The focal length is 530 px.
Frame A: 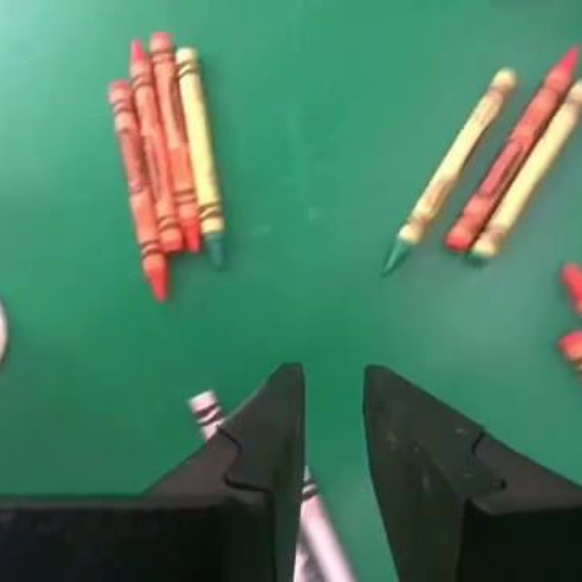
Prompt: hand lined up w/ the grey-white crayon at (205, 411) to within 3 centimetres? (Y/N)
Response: N

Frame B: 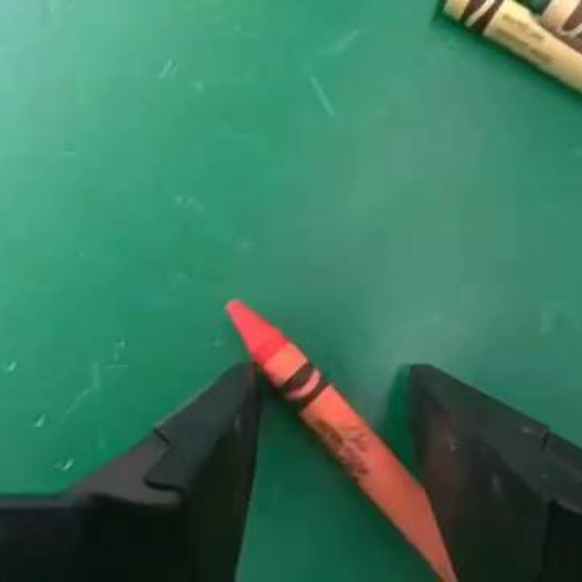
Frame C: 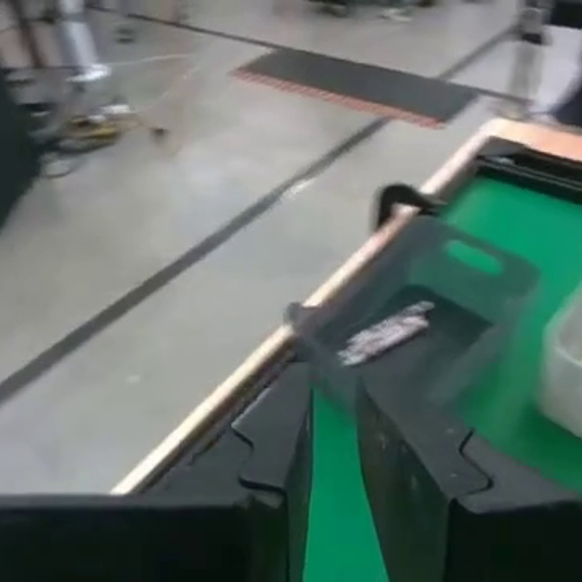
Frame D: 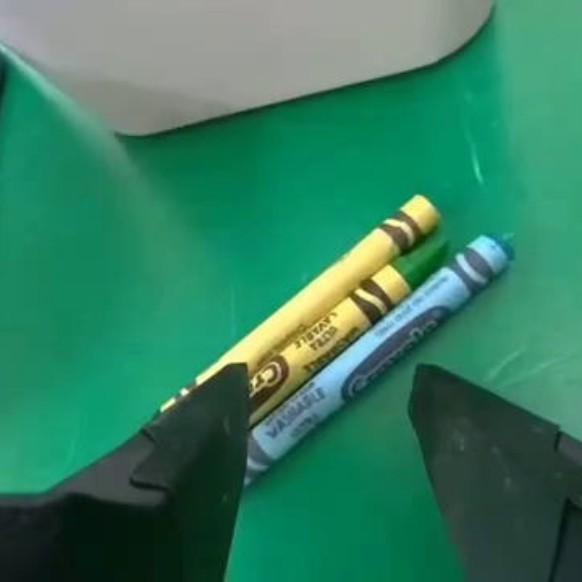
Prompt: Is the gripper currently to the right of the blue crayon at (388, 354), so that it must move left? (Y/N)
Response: N

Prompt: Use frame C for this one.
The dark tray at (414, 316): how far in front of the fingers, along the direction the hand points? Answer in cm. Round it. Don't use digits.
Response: thirty-eight centimetres

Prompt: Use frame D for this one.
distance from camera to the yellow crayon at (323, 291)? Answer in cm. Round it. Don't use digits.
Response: eleven centimetres

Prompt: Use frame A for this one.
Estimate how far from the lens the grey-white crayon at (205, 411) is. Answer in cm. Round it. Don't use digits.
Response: twenty-one centimetres

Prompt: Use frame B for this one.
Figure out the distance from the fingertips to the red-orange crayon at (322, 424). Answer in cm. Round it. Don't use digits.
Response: one centimetre

